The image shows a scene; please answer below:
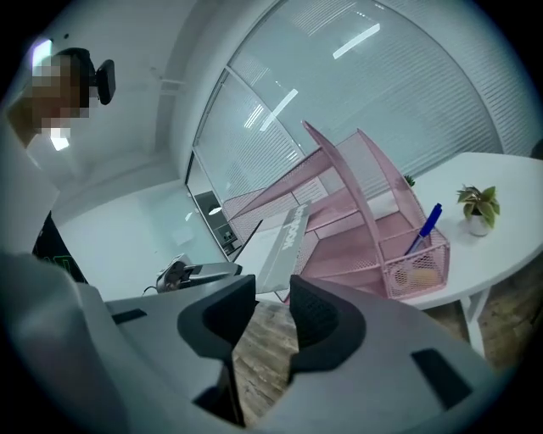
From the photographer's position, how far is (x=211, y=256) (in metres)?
1.932

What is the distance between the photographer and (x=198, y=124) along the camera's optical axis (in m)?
1.196

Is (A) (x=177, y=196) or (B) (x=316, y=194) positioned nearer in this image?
(B) (x=316, y=194)

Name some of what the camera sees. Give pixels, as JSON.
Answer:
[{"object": "notebook", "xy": [284, 242]}]

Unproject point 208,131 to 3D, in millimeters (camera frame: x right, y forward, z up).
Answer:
(-718, 1211, 922)

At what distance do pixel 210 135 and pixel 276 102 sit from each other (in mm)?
885

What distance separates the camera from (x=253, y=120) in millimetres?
836

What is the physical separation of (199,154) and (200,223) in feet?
3.704

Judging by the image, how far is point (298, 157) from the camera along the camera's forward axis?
74.7 cm

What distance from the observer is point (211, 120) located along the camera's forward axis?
3.667 ft

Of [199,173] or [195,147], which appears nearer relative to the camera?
[195,147]

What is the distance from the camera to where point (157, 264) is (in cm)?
146.7

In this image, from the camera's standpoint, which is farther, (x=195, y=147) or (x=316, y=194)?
(x=195, y=147)

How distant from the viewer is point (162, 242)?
1616 millimetres

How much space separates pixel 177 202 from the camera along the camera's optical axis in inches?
75.99

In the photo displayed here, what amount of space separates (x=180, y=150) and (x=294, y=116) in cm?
197.9

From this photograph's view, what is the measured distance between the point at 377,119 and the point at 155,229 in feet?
8.922

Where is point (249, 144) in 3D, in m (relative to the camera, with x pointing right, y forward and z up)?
(-0.186, 0.945, 0.554)
